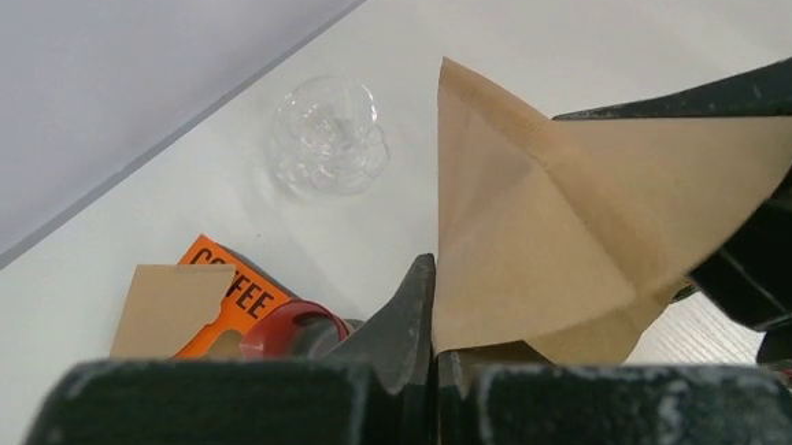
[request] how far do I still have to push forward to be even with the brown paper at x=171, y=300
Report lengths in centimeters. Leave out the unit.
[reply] 16.4
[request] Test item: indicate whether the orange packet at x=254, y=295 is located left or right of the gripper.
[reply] left
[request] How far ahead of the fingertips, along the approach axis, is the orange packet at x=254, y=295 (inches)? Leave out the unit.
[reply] 6.4
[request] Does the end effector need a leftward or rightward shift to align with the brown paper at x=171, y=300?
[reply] left
